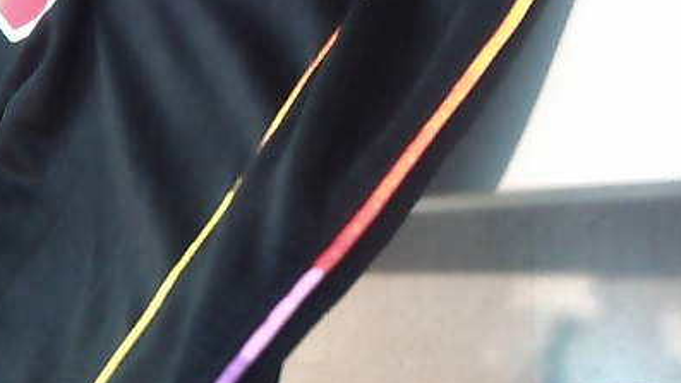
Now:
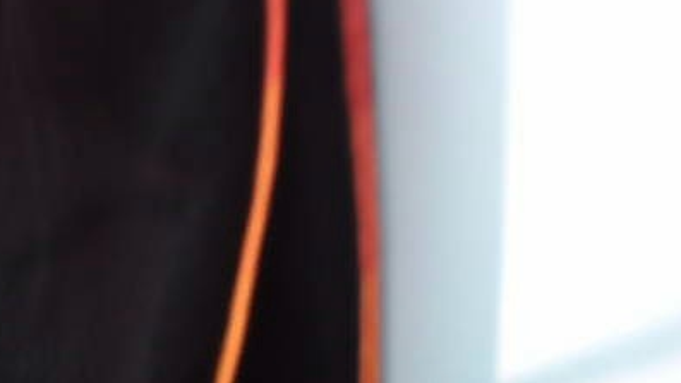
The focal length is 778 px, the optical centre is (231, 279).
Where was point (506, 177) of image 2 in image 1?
out of view
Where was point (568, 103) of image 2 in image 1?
out of view
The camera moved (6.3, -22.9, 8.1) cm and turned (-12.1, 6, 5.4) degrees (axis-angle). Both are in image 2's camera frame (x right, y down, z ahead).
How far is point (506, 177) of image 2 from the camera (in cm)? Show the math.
Same point in image 1: out of view, so can't triangulate
Depth by eye ≈ 9.1 cm
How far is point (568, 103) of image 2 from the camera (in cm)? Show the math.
Same point in image 1: out of view, so can't triangulate
Depth by eye ≈ 8.6 cm
